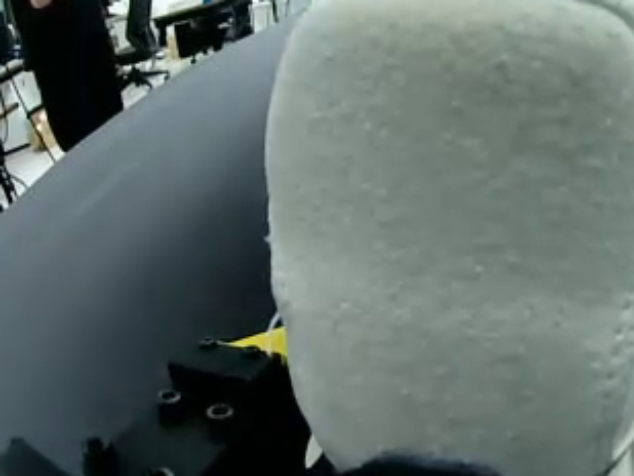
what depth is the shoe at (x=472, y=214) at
Looks like 5.2 centimetres.
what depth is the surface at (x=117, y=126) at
Looks like 42.4 centimetres.
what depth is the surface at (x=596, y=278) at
Looks like 4.8 centimetres.
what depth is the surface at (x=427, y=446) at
Looks like 6.3 centimetres.
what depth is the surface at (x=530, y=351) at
Looks like 5.3 centimetres.
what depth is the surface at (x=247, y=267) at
Looks like 20.1 centimetres.
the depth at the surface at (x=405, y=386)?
Maybe 6.2 centimetres.
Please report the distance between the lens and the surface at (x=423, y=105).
Depth: 5.1 centimetres.
